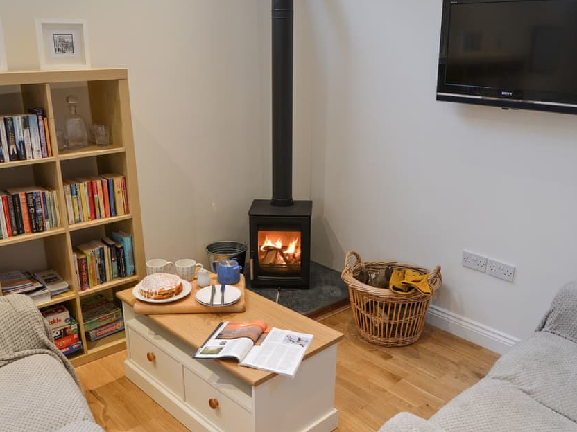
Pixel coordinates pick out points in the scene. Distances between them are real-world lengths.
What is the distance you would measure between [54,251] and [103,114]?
2.50 feet

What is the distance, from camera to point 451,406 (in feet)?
6.71

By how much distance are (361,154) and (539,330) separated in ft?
4.94

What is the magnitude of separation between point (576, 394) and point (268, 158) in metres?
2.44

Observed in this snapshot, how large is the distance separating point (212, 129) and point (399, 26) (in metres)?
1.29

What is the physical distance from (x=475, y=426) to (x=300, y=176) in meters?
2.31

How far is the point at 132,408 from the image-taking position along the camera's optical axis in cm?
262

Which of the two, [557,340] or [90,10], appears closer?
[557,340]

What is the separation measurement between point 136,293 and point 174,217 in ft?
3.26

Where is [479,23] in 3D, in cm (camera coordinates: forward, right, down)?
(270, 91, -92)

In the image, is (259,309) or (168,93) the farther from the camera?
(168,93)

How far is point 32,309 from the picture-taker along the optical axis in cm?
235

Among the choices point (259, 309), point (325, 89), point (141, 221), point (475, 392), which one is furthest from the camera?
point (325, 89)

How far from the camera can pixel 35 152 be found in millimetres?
2621

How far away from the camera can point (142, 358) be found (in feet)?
8.93

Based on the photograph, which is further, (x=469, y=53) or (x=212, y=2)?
(x=212, y=2)

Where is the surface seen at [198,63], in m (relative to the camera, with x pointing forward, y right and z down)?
(3.45, -0.55, -0.93)

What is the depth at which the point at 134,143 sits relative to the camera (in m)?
3.27

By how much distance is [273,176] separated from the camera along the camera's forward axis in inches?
141

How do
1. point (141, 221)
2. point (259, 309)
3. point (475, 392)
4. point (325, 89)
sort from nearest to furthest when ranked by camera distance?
point (475, 392)
point (259, 309)
point (141, 221)
point (325, 89)

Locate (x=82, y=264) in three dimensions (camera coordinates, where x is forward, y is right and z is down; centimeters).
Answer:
(290, -105, 25)

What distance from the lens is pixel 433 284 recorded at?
308 centimetres

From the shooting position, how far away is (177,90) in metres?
3.39
